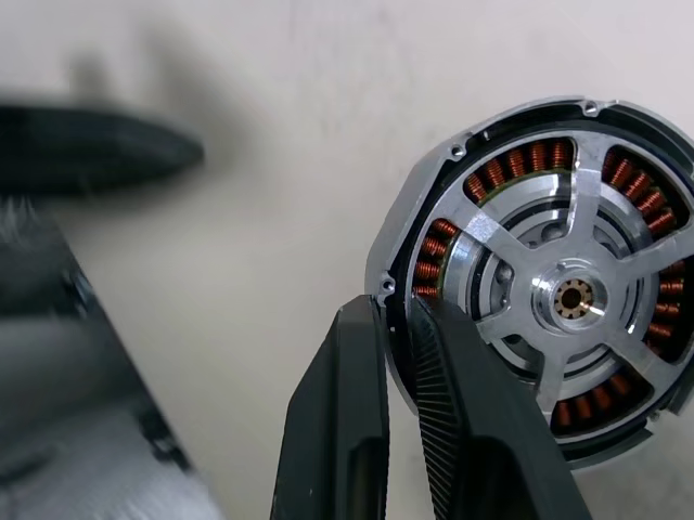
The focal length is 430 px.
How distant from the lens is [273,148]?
171mm

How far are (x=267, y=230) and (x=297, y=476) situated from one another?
0.112 m

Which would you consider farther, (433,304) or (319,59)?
(319,59)

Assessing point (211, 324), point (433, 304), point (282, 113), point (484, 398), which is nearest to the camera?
point (484, 398)

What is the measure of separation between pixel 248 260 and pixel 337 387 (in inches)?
3.83

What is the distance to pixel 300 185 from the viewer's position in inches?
6.50

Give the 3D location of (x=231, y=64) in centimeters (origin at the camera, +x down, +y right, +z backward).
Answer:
(-8.6, -4.8, -18.4)

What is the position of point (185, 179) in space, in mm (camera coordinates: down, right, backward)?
(-32, -60, -165)

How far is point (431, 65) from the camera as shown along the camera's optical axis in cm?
18.6

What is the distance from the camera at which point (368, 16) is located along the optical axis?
19.5 cm

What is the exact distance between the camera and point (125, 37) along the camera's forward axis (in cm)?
18.8

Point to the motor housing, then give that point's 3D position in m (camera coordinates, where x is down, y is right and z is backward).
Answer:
(434, 194), at (-0.015, 0.021, -0.094)

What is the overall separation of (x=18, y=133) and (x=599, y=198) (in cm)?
16.2

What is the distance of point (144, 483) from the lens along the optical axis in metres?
0.132

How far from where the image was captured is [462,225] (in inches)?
3.67

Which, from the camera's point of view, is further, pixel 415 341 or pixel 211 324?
pixel 211 324

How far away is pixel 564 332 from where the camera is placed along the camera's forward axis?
0.093 metres
